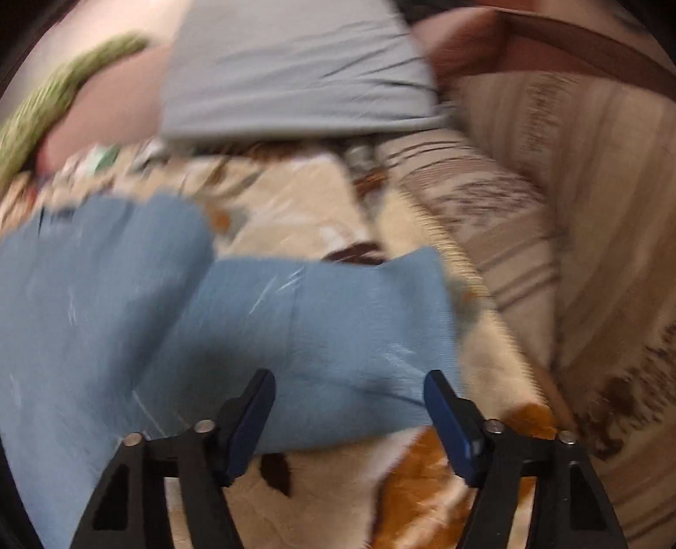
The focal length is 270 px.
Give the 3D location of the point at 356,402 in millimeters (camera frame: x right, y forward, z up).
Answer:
(11, 154, -80)

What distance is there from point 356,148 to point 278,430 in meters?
0.312

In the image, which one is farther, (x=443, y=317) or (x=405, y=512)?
(x=443, y=317)

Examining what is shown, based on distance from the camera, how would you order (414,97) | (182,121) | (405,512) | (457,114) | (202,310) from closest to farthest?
1. (405,512)
2. (202,310)
3. (182,121)
4. (414,97)
5. (457,114)

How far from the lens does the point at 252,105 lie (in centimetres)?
24.4

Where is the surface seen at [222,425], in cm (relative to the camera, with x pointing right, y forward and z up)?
(-3.9, 7.2, -4.9)

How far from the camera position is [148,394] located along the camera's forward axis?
0.140 metres

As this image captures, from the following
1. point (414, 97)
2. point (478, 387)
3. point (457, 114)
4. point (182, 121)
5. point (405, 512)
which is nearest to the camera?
point (405, 512)

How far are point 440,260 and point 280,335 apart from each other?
0.452 ft

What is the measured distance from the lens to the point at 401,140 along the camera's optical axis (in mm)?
300

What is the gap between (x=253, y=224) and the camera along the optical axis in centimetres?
25.2

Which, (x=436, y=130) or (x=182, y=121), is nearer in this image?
(x=182, y=121)

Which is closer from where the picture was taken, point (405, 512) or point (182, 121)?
point (405, 512)

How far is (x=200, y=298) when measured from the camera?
0.197 meters

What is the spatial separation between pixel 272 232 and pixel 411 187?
15.6 centimetres

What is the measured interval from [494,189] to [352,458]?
29.1 cm

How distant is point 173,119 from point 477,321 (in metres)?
0.362

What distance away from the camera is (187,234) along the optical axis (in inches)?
9.02

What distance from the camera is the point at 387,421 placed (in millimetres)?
150

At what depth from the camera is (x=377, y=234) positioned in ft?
0.846

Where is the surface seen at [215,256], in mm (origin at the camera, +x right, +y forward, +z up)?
(-109, 224, 17)

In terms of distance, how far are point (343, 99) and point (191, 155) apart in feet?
0.639

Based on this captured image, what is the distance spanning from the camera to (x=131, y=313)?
17.0 centimetres
